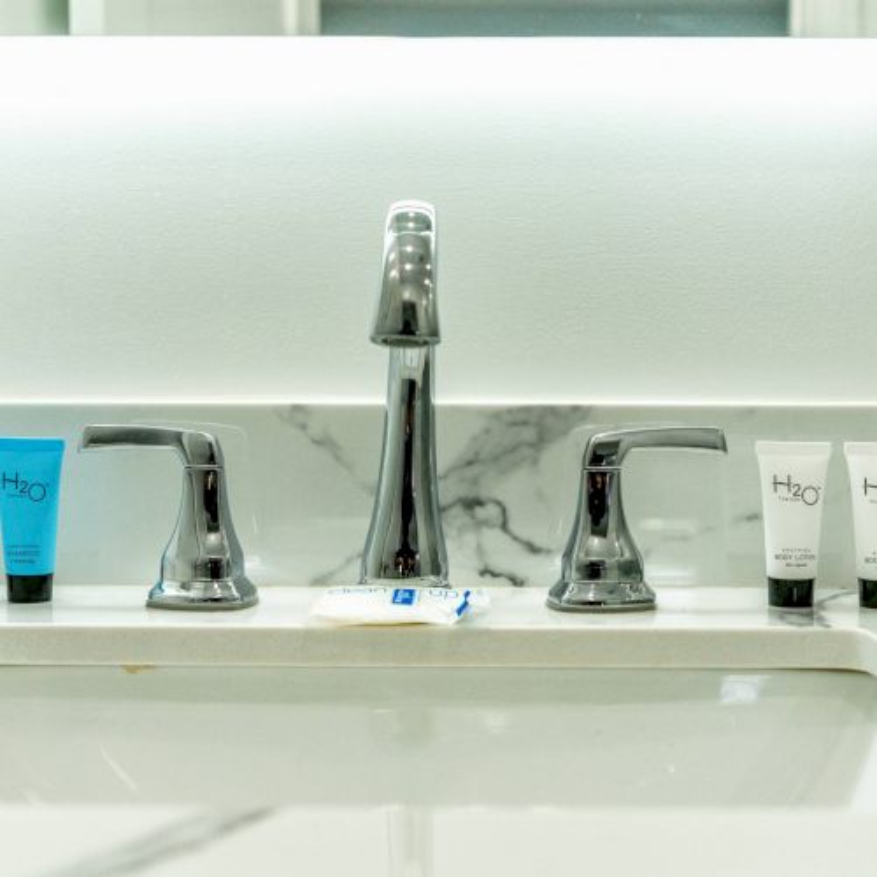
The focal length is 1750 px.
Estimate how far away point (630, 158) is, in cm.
97.3
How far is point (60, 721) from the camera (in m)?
0.824
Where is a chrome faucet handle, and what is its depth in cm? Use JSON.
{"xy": [197, 521], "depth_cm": 88.4}
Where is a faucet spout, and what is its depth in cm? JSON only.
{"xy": [409, 409], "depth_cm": 89.4}
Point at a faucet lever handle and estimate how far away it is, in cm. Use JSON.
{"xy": [607, 525], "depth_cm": 88.6}
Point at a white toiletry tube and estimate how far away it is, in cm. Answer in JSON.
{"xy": [791, 518], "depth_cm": 87.2}
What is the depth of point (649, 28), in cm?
93.9
